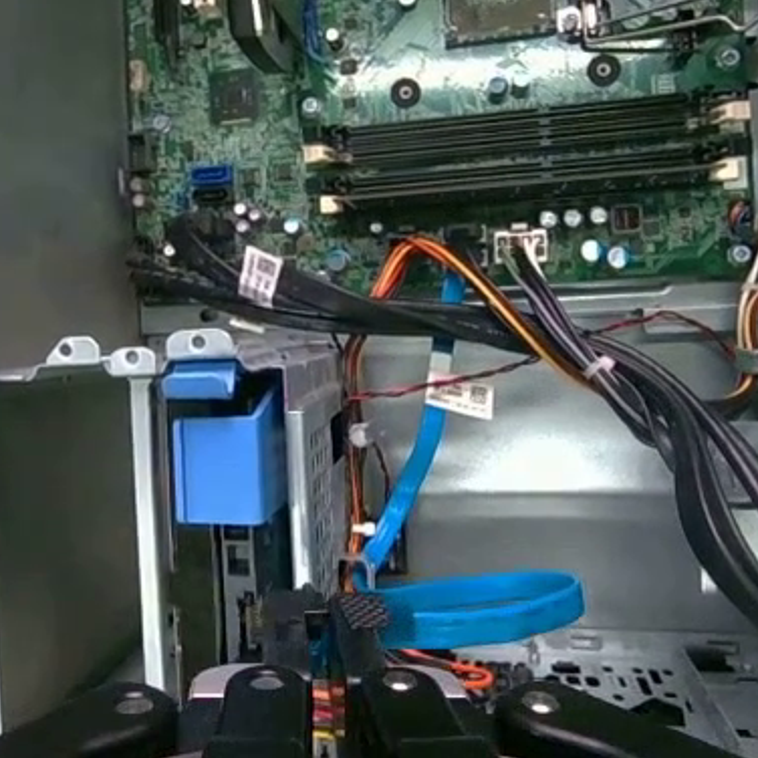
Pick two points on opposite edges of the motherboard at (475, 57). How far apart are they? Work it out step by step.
Physical size ≈ 24.6 cm
Opposite edges: (130, 57), (752, 57)
Size in pixels = 752 - 130 = 622 px
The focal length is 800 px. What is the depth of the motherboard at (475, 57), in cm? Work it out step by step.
Distance from the camera = focal length * physical size / size in pixels = 800 * 24.6 / 622 = 31.6 cm
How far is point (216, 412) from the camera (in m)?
0.200
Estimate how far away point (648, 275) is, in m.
0.302
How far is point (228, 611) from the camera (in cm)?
20.0
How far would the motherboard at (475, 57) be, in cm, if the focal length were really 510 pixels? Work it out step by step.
Distance from the camera = focal length * physical size / size in pixels = 510 * 24.6 / 622 = 20.2 cm
